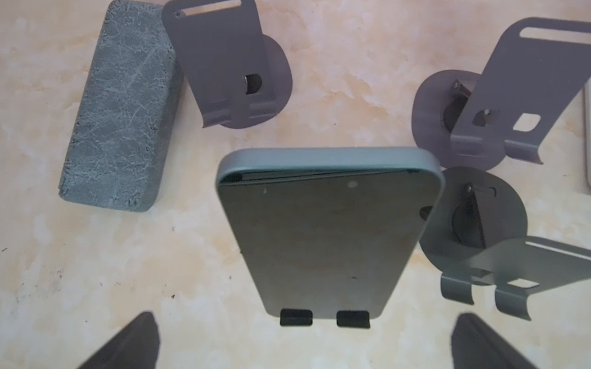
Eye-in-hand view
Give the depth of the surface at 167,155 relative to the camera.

27.1 cm

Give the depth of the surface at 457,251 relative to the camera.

24.2 cm

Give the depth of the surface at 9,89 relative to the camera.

28.9 cm

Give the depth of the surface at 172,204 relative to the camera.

26.6 cm

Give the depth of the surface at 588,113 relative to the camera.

24.0 cm

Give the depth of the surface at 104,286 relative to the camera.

26.2 cm

